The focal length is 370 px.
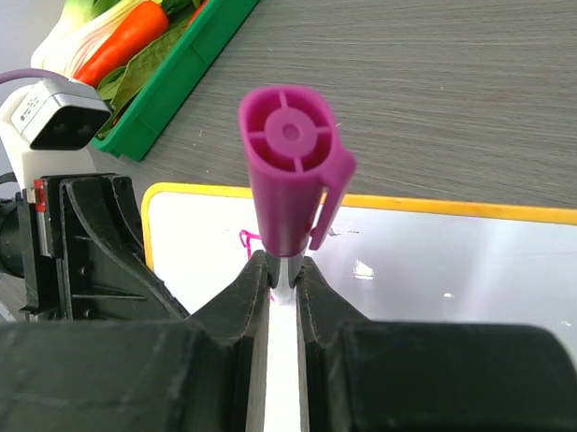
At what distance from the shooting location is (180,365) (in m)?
0.035

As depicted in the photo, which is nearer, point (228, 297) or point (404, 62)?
point (228, 297)

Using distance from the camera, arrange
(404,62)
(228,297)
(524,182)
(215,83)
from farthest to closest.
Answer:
(215,83), (404,62), (524,182), (228,297)

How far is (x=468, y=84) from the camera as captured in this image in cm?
33.3

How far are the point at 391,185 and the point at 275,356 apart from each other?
18.6 cm

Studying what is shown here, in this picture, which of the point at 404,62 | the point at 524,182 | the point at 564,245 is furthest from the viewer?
the point at 404,62

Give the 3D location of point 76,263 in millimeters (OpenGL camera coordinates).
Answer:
(-138, -31, -236)

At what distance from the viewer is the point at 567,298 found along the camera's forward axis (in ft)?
0.454

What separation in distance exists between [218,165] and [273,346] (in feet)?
0.894

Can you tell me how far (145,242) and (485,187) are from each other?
10.27 inches

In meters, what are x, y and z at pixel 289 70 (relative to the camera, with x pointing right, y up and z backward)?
(0.001, 0.178, -0.449)

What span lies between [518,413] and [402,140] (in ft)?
1.101

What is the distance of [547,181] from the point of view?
27.3 cm

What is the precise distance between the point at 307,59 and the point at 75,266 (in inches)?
13.57

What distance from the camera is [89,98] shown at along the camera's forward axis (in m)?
0.239

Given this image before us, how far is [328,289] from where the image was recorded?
0.339ft

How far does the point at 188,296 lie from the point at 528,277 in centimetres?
18.6

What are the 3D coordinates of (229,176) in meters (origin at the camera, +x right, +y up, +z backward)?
(-0.068, 0.046, -0.425)

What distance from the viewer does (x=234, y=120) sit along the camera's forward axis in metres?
0.459

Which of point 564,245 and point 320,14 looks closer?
point 564,245

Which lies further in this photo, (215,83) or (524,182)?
(215,83)

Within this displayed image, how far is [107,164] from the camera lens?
549 millimetres

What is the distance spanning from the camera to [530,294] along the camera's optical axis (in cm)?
14.4
